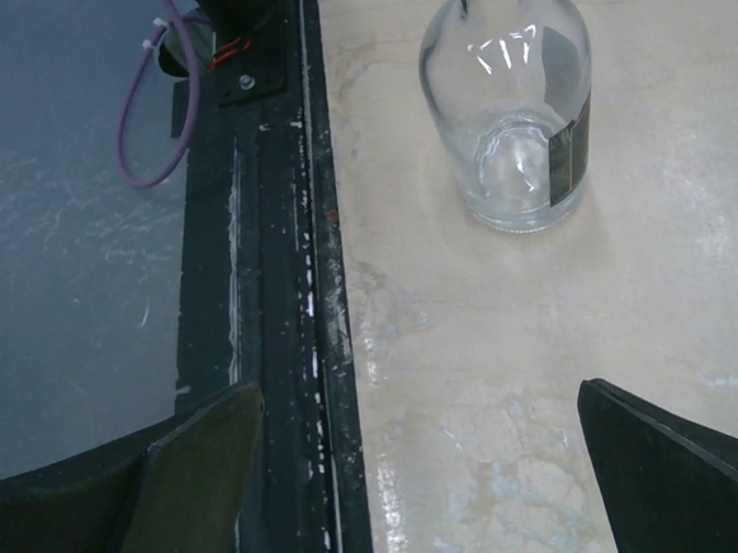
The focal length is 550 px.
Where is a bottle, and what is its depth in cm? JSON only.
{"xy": [506, 45], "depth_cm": 26.0}
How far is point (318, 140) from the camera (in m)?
0.472
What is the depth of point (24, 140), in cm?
55.5
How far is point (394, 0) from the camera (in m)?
0.514
